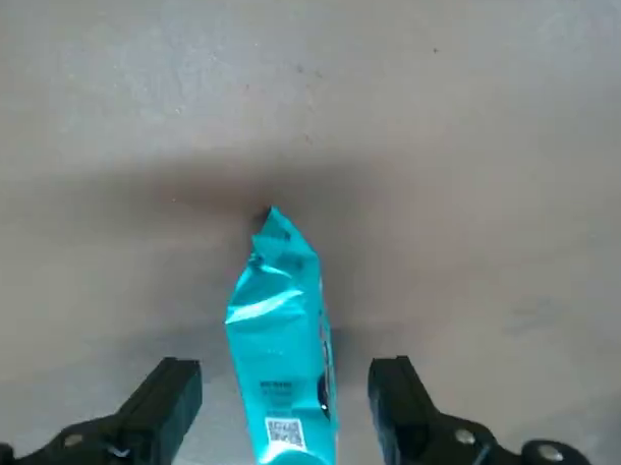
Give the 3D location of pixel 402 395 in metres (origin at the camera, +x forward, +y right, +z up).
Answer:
(0.110, 0.026, -0.046)

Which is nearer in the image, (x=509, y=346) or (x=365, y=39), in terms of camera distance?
(x=365, y=39)

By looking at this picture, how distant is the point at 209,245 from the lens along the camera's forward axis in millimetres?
177

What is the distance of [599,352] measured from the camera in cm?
24.3

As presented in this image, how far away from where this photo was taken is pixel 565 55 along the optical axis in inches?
7.56

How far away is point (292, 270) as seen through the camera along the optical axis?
14.5 cm

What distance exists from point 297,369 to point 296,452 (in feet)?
0.123

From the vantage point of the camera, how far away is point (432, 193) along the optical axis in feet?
0.636

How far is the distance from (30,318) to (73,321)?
0.017m

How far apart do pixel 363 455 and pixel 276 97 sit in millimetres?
199

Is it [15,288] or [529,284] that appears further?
[529,284]

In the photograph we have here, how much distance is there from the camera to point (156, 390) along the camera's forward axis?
0.113 meters

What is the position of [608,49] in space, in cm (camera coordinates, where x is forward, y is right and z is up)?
(19.6, 14.8, 9.1)

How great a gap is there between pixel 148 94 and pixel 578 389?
0.974 feet

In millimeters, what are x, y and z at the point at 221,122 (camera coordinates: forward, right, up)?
(166, -37, 46)

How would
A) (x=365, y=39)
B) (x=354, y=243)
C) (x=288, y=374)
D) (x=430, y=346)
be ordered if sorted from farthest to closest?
(x=430, y=346) → (x=354, y=243) → (x=365, y=39) → (x=288, y=374)

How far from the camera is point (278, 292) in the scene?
139 millimetres

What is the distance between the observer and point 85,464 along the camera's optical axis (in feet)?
0.269

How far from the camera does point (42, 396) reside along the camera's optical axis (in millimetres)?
177

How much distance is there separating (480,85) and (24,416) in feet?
0.855

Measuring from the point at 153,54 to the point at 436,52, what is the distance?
0.121m

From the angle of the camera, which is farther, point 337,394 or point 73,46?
point 337,394

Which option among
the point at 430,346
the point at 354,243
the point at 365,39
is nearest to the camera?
the point at 365,39
